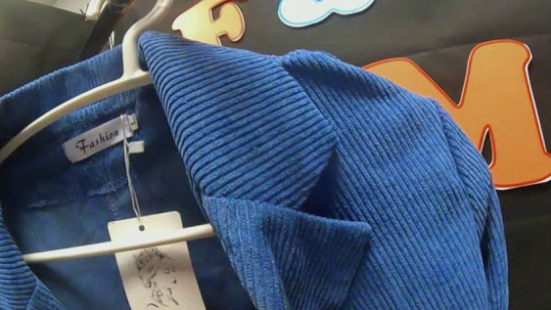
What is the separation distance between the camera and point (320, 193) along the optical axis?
0.154m

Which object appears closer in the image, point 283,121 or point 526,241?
point 283,121

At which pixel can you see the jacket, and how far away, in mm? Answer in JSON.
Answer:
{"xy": [378, 216], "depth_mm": 150}

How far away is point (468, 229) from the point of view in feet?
0.475

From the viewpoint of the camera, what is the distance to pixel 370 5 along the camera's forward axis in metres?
0.580

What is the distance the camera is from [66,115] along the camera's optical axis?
0.172 m

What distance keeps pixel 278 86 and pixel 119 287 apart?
7.06 inches

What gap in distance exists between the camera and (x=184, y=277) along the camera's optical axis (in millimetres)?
169

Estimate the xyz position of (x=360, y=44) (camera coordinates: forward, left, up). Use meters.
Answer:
(0.583, -0.169, 0.256)

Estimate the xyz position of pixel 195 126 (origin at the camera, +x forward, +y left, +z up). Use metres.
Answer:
(0.131, 0.034, 0.014)

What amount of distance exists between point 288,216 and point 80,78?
6.47 inches

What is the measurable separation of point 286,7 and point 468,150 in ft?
2.094

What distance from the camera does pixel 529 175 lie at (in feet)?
1.454

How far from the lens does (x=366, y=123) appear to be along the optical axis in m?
0.161

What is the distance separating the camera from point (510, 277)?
17.74 inches

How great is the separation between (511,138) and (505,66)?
0.514 ft

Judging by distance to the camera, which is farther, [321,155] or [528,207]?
[528,207]

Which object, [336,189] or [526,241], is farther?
[526,241]
